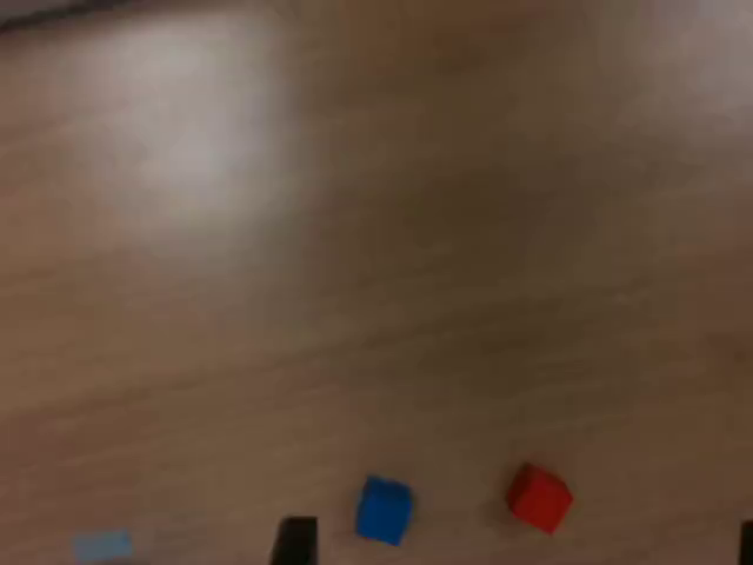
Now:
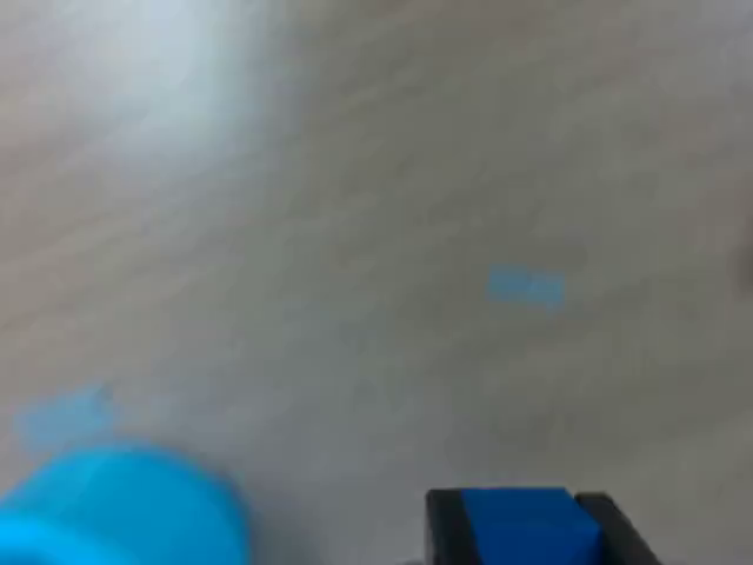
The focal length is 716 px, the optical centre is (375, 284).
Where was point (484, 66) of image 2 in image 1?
[377, 397]
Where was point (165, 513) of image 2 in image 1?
out of view
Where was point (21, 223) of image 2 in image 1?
[122, 434]
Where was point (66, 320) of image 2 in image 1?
[134, 487]
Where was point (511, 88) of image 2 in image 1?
[389, 409]
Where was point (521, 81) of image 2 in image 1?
[394, 407]
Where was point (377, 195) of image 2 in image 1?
[314, 449]
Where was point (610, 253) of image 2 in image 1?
[427, 496]
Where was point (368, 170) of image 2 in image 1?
[312, 435]
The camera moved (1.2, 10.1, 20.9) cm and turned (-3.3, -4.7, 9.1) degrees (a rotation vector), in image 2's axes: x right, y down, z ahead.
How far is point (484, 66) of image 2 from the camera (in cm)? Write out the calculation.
Match in image 1: (377, 397)
Lens distortion: small
Without the rotation = (377, 397) rotated by (3.3, 4.7, -9.1) degrees = (450, 349)
Shift in y = 349 - 66 = 283 px
Pixels from centre = 349 - 284 = 65 px
Depth = (focal length * move down - pixels from centre * move ahead) / shift = (716 * 10.1 - 65 * 20.9) / 283 = (7231.6 - 1358.5) / 283 = 5873.1 / 283 = 20.8 cm
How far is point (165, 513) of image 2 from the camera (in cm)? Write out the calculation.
Match in image 1: out of view, so can't triangulate
Depth ~ 20.5 cm
